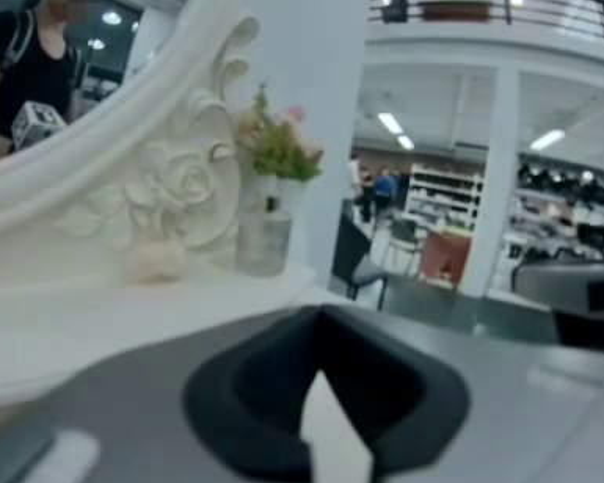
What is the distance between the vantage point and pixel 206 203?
266 mm

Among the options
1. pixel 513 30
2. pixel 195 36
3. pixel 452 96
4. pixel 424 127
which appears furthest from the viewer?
pixel 424 127

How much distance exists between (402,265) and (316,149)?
274.4 centimetres

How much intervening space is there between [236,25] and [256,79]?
0.094 meters

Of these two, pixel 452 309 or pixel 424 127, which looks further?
pixel 424 127

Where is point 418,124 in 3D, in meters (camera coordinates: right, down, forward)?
(1.817, -1.763, 3.111)

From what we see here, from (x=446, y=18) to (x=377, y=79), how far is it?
3.254 feet

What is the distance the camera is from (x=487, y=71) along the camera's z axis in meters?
1.346

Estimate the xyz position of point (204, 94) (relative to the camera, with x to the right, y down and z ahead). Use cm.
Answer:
(-10.7, -15.2, 21.2)

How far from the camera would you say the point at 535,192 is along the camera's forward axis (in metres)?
1.523

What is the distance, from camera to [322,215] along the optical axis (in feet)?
2.198

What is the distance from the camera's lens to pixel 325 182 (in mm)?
628

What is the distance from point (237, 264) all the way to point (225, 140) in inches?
5.94

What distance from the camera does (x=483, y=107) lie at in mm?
2109

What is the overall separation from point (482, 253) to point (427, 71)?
1775 mm

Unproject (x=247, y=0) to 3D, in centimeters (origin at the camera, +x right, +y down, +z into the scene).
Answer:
(-8.1, -31.9, 21.4)

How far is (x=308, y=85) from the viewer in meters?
0.416

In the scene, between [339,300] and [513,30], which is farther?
[513,30]

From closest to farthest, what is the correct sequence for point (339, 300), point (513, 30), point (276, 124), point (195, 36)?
point (195, 36) < point (276, 124) < point (339, 300) < point (513, 30)

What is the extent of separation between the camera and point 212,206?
27.9 cm

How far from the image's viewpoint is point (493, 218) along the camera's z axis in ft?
5.395

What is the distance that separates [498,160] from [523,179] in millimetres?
468
